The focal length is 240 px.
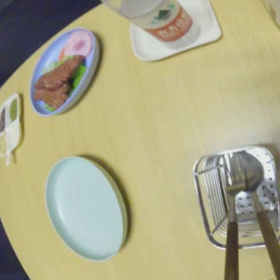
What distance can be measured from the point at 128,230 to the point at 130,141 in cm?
16.7

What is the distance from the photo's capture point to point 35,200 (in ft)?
1.758

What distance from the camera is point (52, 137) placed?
49.6cm

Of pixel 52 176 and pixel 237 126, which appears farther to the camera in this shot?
pixel 52 176

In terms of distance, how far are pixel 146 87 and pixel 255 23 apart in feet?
0.662

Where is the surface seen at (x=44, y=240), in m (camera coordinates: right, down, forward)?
(-0.274, 0.266, 0.532)

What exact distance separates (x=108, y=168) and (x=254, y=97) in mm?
260

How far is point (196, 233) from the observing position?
12.26 inches

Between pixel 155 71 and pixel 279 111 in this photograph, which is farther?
pixel 155 71

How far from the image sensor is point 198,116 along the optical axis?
324 millimetres

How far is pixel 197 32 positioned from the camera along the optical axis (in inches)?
12.62

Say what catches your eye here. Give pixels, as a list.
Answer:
- water bottle [141, 3]

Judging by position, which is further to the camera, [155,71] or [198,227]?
[155,71]

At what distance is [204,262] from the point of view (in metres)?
0.302

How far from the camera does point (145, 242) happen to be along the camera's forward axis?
35.9 centimetres

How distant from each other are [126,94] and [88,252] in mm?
337

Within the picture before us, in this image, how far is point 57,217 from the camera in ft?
1.512

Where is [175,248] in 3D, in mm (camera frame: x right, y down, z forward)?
(45, 188, 329)
